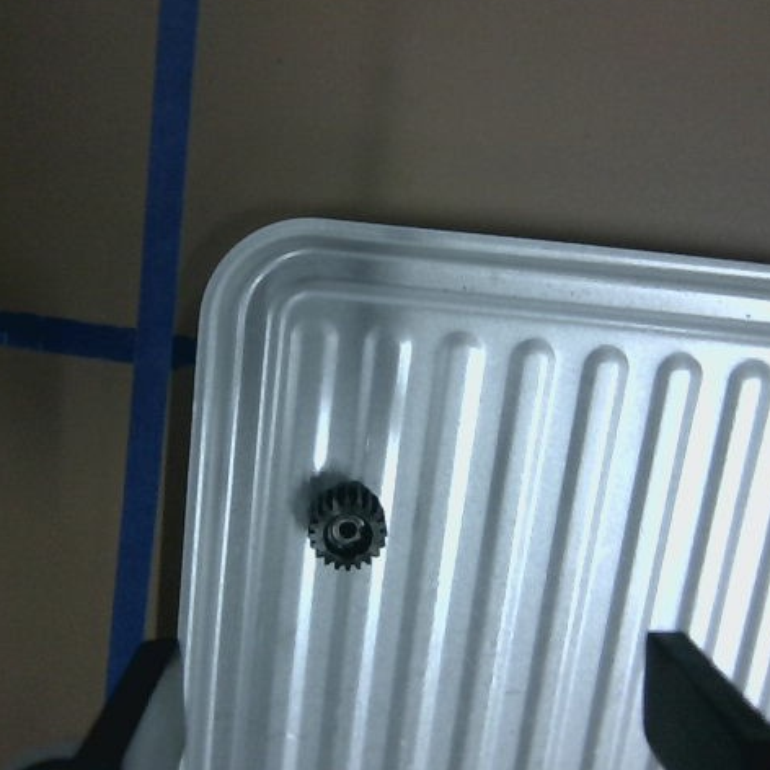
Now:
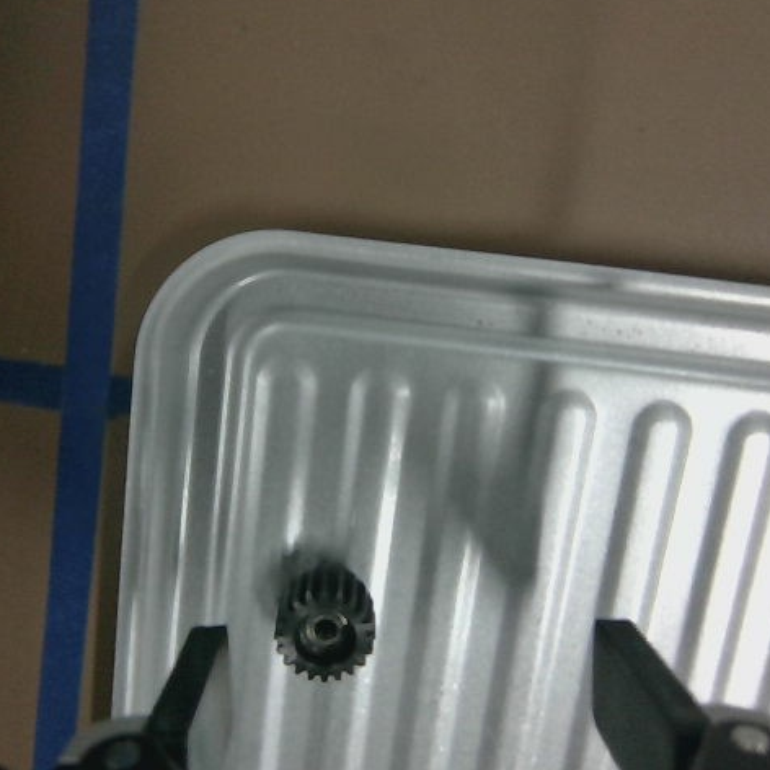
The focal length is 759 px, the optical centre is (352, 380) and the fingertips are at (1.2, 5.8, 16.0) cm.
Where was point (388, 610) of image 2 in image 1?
[395, 517]
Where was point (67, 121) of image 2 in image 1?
[139, 134]
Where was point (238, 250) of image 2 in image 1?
[279, 233]
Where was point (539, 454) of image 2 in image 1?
[511, 389]
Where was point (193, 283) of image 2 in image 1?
[242, 260]
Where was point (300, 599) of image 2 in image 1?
[329, 505]
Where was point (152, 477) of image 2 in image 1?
[210, 415]
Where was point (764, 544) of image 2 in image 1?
[686, 456]
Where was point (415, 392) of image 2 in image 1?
[415, 343]
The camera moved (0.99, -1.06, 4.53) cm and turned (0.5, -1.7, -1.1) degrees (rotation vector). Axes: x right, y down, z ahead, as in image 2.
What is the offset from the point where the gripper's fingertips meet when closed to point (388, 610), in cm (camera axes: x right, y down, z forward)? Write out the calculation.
Match in image 1: (395, 517)
Lens distortion: small
With the camera's turn undone = (395, 517) rotated by (-0.5, 1.7, 1.1) degrees = (415, 525)
Parallax in y = 525 - 610 = -85 px
Pixels from centre = 525 - 380 = 145 px
Depth = (focal length · move down - pixels from centre · move ahead) / parallax = (759 · (-1.06) - 145 · 4.53) / (-85) = (-804.54 - 656.85) / (-85) = -1461.39 / (-85) = 17.2 cm
Right of the camera = (x - centre x) · depth / focal length = (388 - 352) · 17.2 / 759 = 0.8 cm
Down from the camera = (y - centre y) · depth / focal length = (610 - 380) · 17.2 / 759 = 5.2 cm
From the fingertips = (right, down, depth) - fingertips = (0.8, 5.2, 17.2) - (1.2, 5.8, 16.0) = (-0.4, -0.6, 1.2) cm
Between the fingers? maybe
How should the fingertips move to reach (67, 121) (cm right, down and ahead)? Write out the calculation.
Match in image 1: (139, 134)
Lens distortion: small
With the camera's turn undone = (139, 134) rotated by (-0.5, 1.7, 1.1) degrees = (168, 139)
Parallax in x = 168 - 67 = 101 px
Pixels from centre = 168 - 352 = -184 px
Depth = (focal length · move right - pixels from centre · move ahead) / parallax = (759 · 0.99 - (-184) · 4.53) / 101 = (751.41 - (-833.52)) / 101 = 1584.93 / 101 = 15.7 cm
Right of the camera = (x - centre x) · depth / focal length = (67 - 352) · 15.7 / 759 = -5.9 cm
Down from the camera = (y - centre y) · depth / focal length = (121 - 380) · 15.7 / 759 = -5.4 cm
From the fingertips = (right, down, depth) - fingertips = (-5.9, -5.4, 15.7) - (1.2, 5.8, 16.0) = (-7.1, -11.2, -0.3) cm
Between the fingers? no
